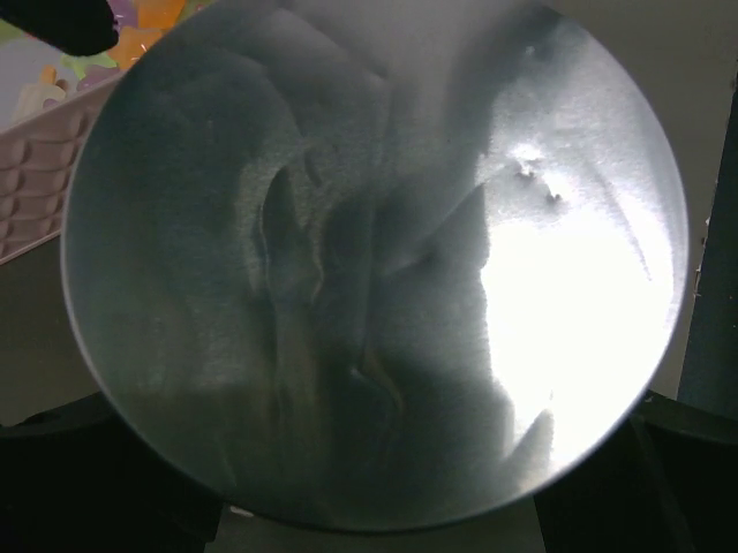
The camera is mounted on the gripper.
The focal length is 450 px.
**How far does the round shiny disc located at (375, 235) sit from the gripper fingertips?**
9.4 cm

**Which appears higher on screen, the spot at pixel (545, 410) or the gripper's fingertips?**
the gripper's fingertips

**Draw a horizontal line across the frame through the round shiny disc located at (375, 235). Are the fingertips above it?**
no

